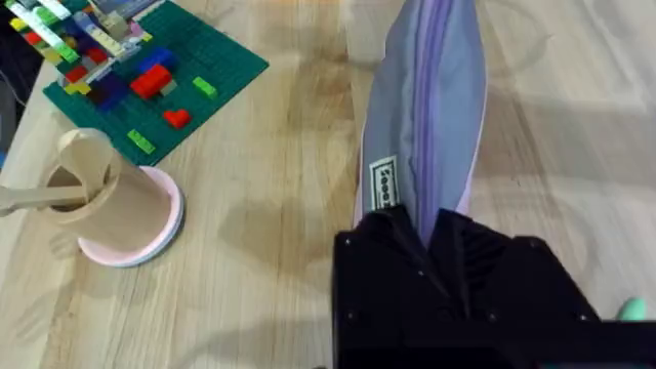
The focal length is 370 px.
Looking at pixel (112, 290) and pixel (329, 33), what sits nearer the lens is pixel (112, 290).
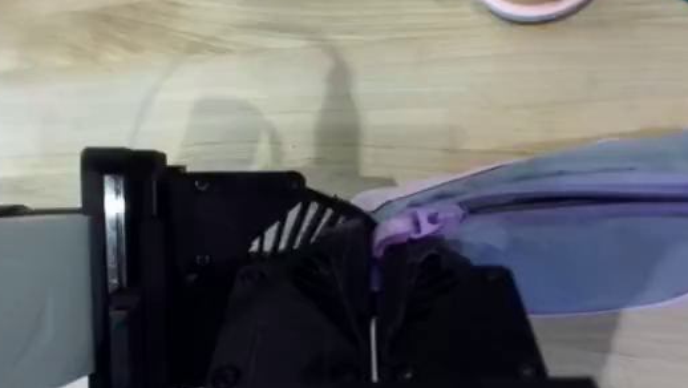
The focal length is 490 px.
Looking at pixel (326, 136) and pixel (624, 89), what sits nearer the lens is pixel (624, 89).
